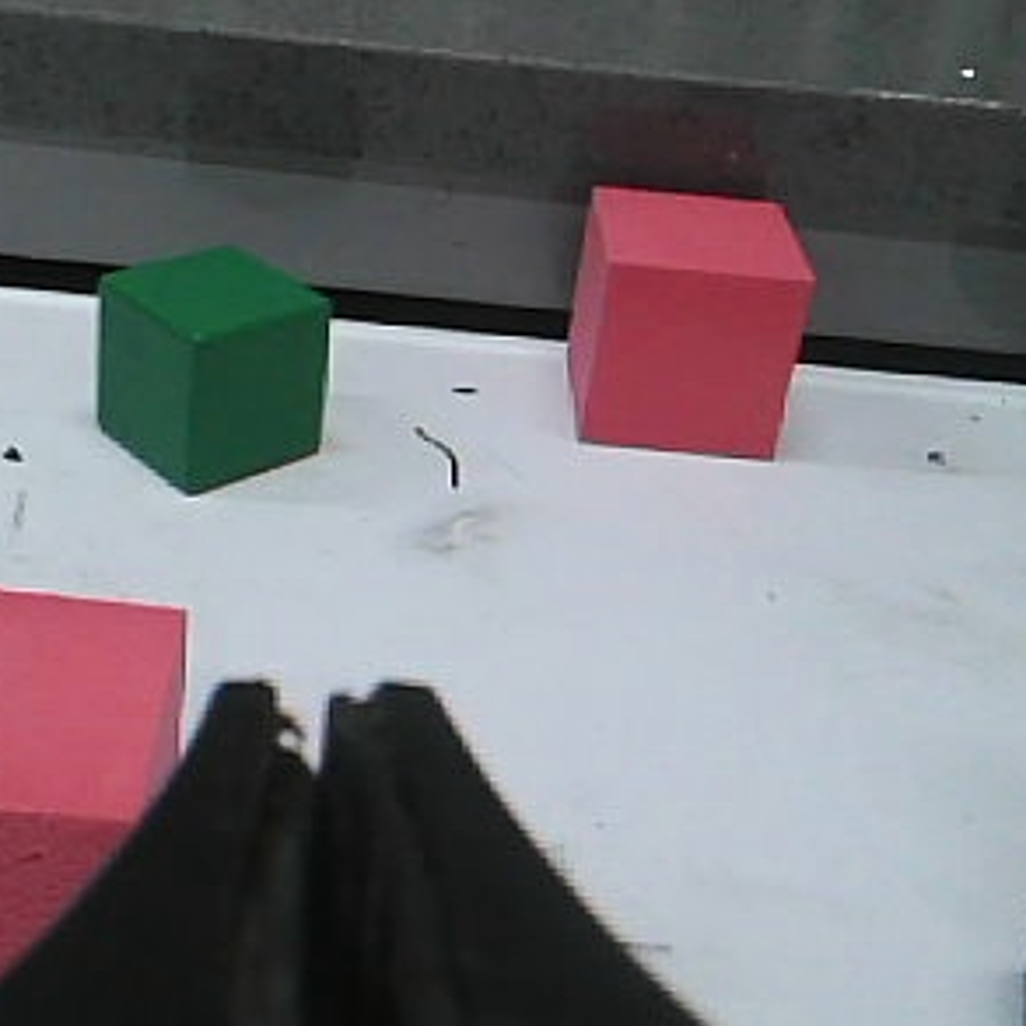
The pink cube seen at column 695, row 285 is at a depth of 0.493 m.
Side to side, the width of the pink cube seen at column 695, row 285 is about 0.066 m.
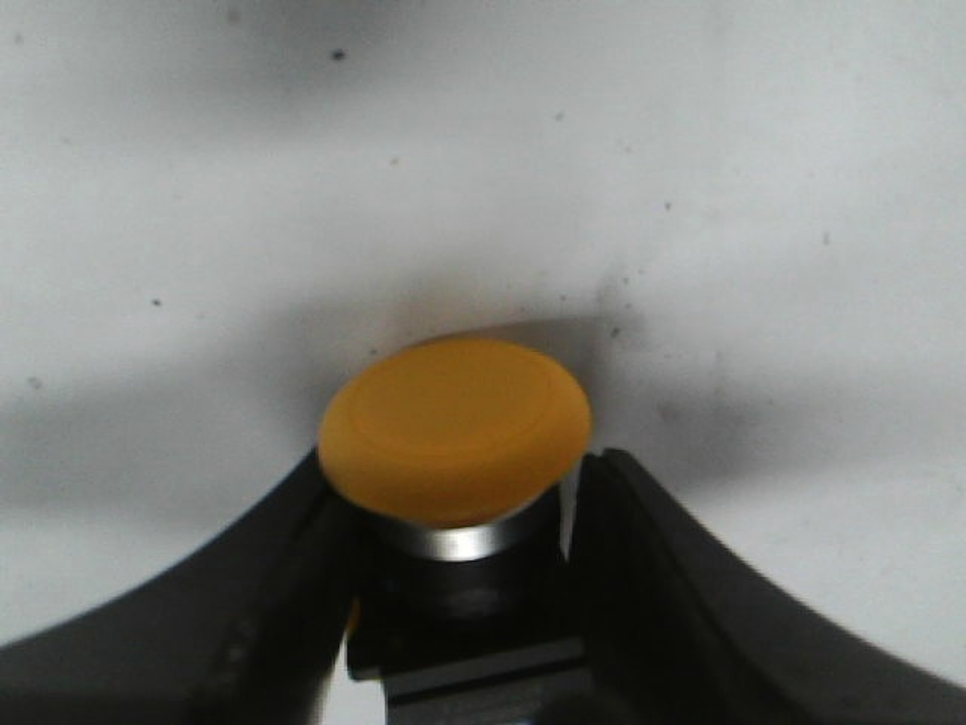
The yellow cap is at a depth of 0.102 m.
Side to side, the width of the yellow cap is about 0.037 m.
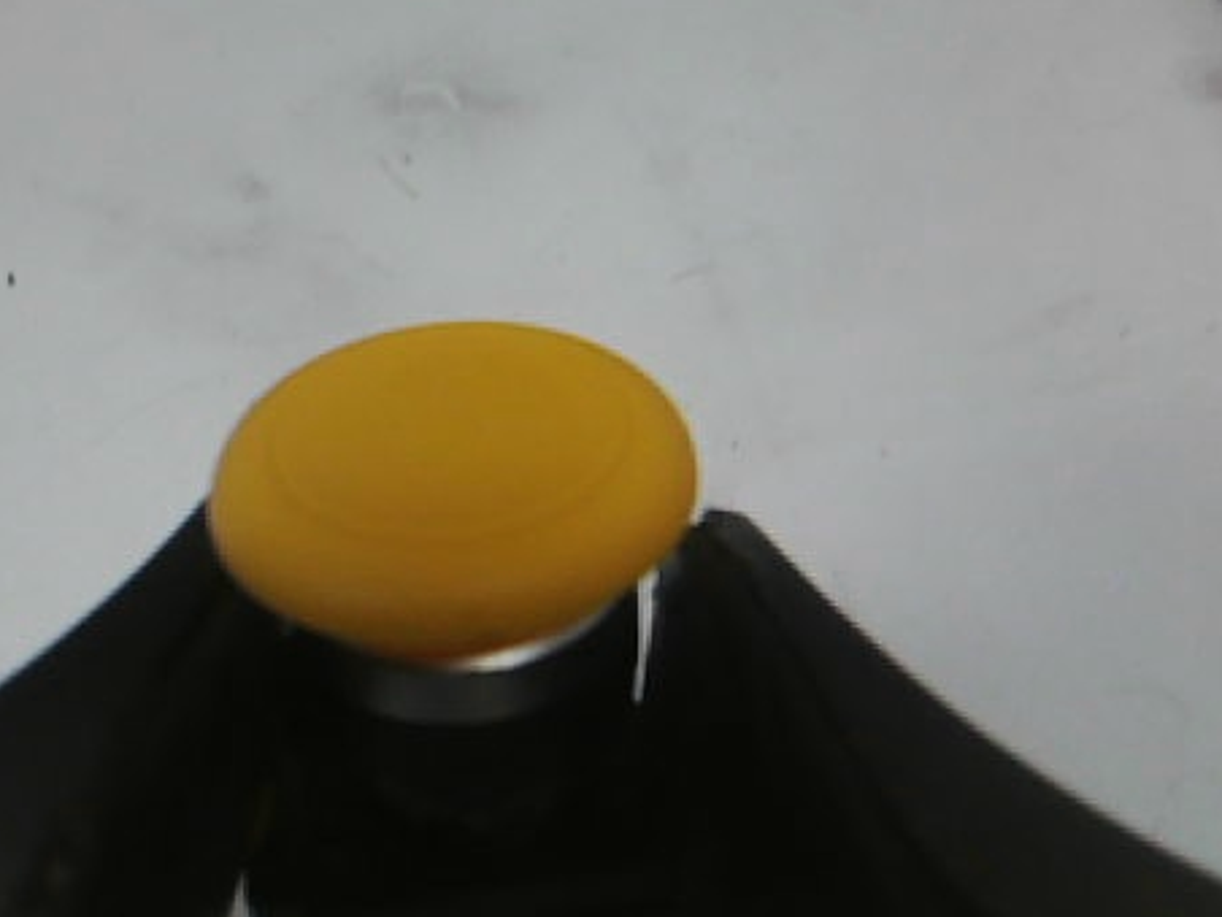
The yellow cap is at a depth of 0.103 m.
